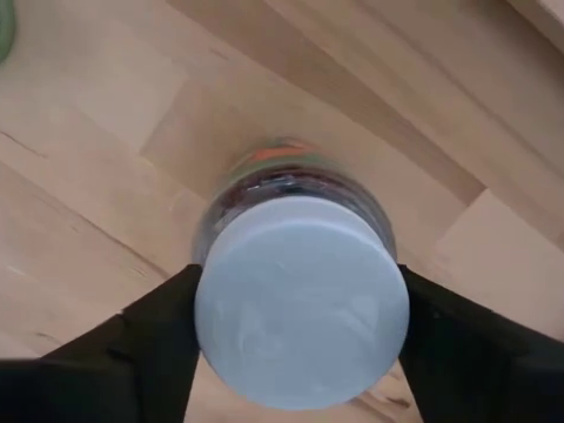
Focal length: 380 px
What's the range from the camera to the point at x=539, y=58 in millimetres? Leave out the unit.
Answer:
184
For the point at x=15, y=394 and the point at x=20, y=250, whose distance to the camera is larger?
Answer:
point at x=20, y=250
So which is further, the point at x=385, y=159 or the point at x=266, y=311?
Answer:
point at x=385, y=159
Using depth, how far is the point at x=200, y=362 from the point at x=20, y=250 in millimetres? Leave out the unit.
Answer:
119
